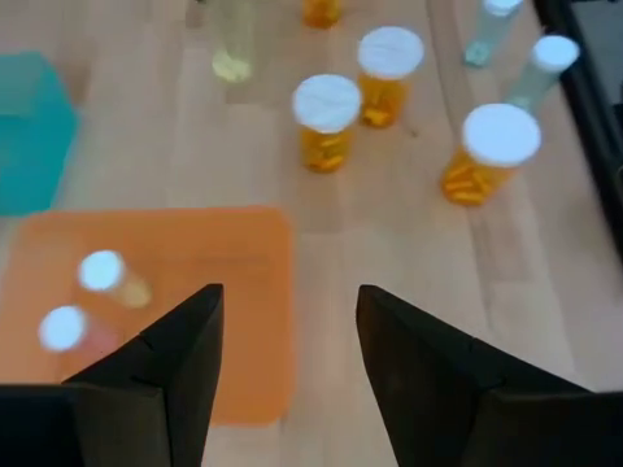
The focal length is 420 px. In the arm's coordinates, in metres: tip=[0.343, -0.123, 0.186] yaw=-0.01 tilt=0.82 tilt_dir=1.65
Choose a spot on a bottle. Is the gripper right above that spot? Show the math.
Bottle: pixel (500, 130)
Going straight down, the gripper lands at: (295, 397)
Error right in the picture ≈ 0.139 m
Error up in the picture ≈ 0.150 m
Picture right, in the arm's axes = (cos(yaw), sin(yaw)) = (cos(-0.01), sin(-0.01)) = (1.000, -0.010)
Picture up, in the arm's axes = (-sin(yaw), cos(yaw)) = (0.010, 1.000)
Move = error right × picture right + error up × picture up = 0.139 × (1.000, -0.010) + 0.150 × (0.010, 1.000) = (0.141, 0.149) m
Goal = tip + move = (0.343, -0.123) + (0.141, 0.149) = (0.484, 0.026) m
Distance to move = √(0.141² + 0.149²) = 0.205 m
Lined up (within 0.02 m)? 0.205 ≥ 0.02, so no
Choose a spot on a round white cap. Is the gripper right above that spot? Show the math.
Round white cap: pixel (391, 49)
Going straight down, the gripper lands at: (295, 397)
Error right in the picture ≈ 0.081 m
Error up in the picture ≈ 0.227 m
Picture right, in the arm's axes = (cos(yaw), sin(yaw)) = (cos(-0.01), sin(-0.01)) = (1.000, -0.010)
Picture up, in the arm's axes = (-sin(yaw), cos(yaw)) = (0.010, 1.000)
Move = error right × picture right + error up × picture up = 0.081 × (1.000, -0.010) + 0.227 × (0.010, 1.000) = (0.083, 0.226) m
Goal = tip + move = (0.343, -0.123) + (0.083, 0.226) = (0.426, 0.103) m
Distance to move = √(0.083² + 0.226²) = 0.241 m
Lined up (within 0.02 m)? 0.241 ≥ 0.02, so no
